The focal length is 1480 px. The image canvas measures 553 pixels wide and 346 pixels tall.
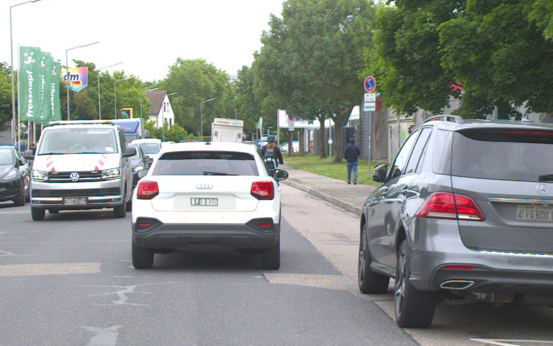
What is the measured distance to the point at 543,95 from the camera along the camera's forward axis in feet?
113

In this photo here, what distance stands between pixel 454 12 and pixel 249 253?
82.6 ft

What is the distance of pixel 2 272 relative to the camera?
693 inches

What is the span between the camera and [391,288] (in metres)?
15.0

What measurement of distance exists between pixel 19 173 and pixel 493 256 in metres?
27.5

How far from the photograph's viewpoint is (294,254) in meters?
20.2

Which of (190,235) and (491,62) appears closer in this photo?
(190,235)

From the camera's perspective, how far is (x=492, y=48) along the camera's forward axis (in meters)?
34.4

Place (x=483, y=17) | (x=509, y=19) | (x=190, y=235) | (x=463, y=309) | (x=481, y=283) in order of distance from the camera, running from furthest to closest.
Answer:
(x=483, y=17), (x=509, y=19), (x=190, y=235), (x=463, y=309), (x=481, y=283)

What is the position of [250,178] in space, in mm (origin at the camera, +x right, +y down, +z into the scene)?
(-301, 62, 16771)

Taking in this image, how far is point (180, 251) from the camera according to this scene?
16803 millimetres

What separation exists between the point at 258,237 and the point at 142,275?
4.67 ft

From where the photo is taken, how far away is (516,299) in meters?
11.7

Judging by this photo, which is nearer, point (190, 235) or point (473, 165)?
point (473, 165)

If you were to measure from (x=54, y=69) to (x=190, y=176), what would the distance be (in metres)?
63.7

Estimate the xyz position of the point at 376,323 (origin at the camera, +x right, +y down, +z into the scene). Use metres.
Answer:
(0.87, 1.28, 12.72)

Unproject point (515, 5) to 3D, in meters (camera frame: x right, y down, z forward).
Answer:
(5.47, -3.81, 33.82)

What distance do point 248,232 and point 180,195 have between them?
2.89 ft

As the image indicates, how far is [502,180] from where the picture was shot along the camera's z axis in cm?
1148

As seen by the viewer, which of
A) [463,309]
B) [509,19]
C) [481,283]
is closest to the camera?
[481,283]

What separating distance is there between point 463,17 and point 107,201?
15604mm

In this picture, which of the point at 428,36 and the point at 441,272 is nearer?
the point at 441,272

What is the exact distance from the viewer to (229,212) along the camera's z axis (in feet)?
54.7
